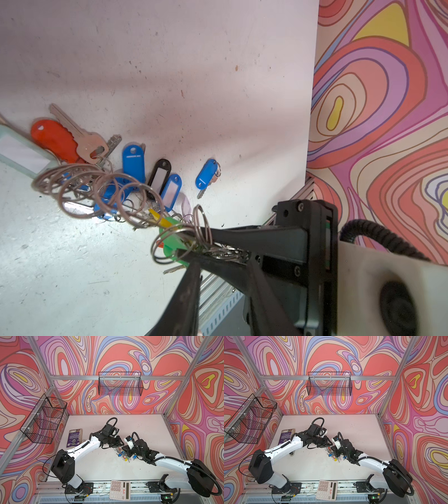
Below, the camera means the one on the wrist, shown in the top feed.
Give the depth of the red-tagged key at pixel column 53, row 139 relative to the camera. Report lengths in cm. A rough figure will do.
16 cm
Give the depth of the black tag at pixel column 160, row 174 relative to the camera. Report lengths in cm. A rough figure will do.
23 cm
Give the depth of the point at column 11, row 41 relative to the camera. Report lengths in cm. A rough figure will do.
13 cm
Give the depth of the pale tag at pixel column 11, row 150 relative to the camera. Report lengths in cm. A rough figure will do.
14 cm
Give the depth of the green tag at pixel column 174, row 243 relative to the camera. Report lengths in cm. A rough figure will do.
13 cm
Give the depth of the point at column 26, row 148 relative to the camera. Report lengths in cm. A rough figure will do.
15 cm
